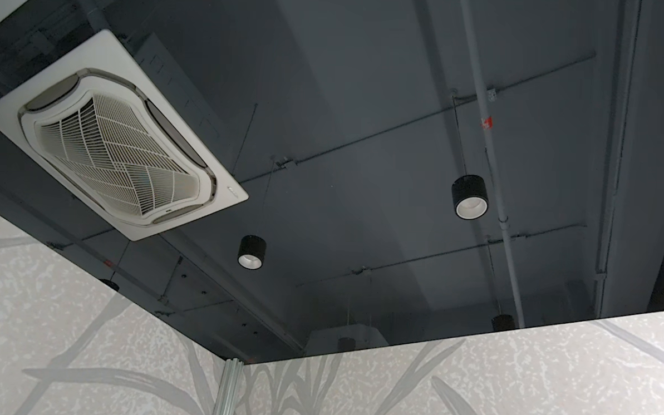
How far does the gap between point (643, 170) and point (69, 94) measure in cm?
307.2

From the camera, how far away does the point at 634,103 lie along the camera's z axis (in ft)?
6.370

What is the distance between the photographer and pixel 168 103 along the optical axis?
178.7 cm

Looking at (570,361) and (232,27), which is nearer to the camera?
(570,361)

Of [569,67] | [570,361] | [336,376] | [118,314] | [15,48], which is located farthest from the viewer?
[569,67]

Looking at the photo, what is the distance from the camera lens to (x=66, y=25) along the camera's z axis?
6.604 ft

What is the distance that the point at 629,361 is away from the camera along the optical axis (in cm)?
54.8

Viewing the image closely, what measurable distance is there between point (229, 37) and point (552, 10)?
186.4cm

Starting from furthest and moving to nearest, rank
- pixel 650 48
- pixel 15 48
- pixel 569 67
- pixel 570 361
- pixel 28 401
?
pixel 569 67 → pixel 15 48 → pixel 650 48 → pixel 570 361 → pixel 28 401

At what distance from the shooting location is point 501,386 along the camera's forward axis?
23.78 inches

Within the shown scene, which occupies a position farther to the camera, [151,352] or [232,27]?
[232,27]

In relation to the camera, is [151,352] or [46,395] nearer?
[46,395]

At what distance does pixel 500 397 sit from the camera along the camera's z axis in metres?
0.596

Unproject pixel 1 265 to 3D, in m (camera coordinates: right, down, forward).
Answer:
(-0.465, 0.080, 0.540)

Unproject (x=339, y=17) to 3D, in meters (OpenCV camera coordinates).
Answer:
(0.052, -1.012, 2.313)

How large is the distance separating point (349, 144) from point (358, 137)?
0.085m

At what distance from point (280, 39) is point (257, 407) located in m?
2.135

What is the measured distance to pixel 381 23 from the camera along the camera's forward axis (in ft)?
7.589

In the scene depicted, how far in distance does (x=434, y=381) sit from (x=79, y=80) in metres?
1.891

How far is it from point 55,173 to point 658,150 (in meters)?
3.369

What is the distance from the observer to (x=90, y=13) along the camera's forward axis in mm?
1750

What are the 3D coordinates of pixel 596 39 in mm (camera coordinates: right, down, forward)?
(1524, -886, 2225)

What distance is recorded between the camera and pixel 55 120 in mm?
1916
